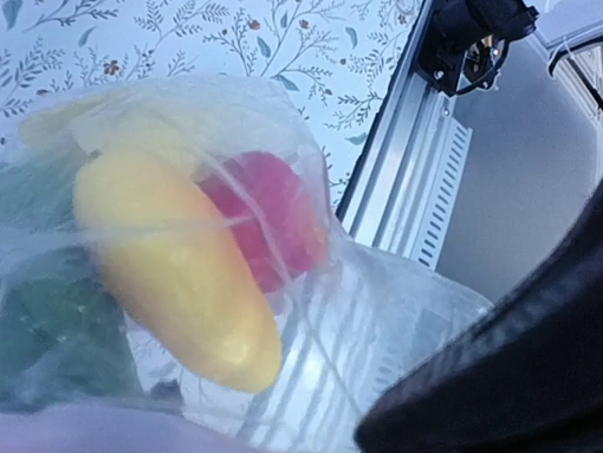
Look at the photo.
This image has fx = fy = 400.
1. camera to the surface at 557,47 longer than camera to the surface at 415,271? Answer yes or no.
yes
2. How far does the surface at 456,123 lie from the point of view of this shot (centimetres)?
The surface at 456,123 sits about 46.2 cm away.
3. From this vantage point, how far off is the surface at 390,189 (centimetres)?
Approximately 40.7 cm.
